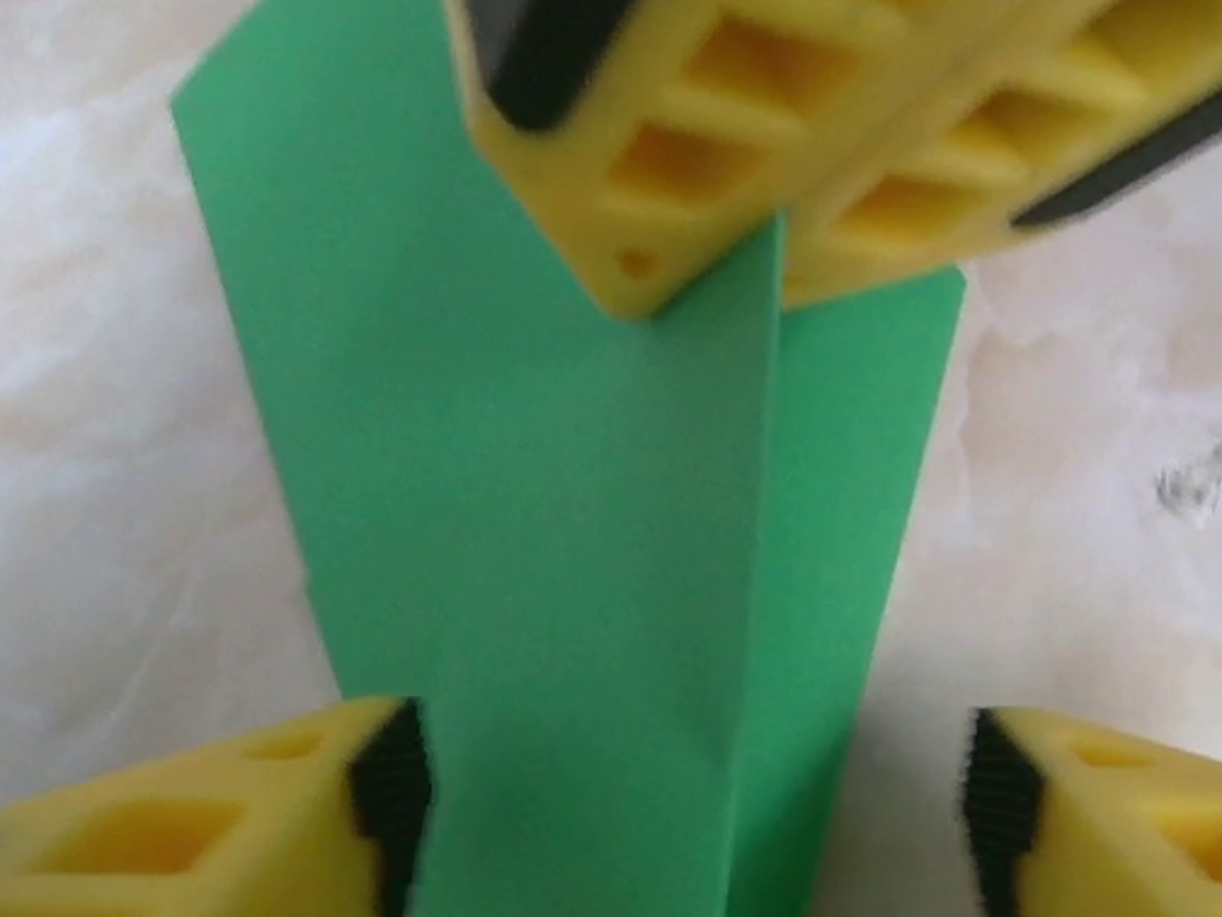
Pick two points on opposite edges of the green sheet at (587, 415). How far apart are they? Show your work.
Actual size: about 9.1 cm
Edge pixels: (290, 499), (955, 312)
Size in the image = sqrt((955 - 290)^2 + (499 - 312)^2) = 691 px
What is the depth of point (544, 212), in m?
0.069
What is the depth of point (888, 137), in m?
0.065
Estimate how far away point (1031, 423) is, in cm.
12.1
